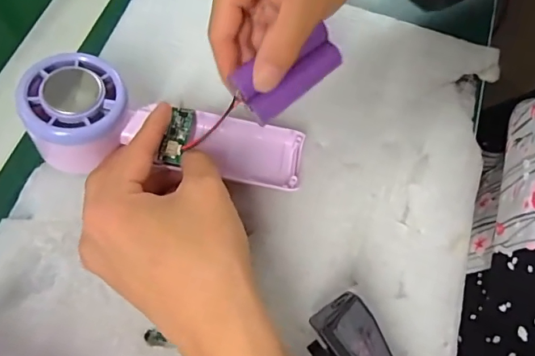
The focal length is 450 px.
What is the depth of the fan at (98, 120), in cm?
28.5
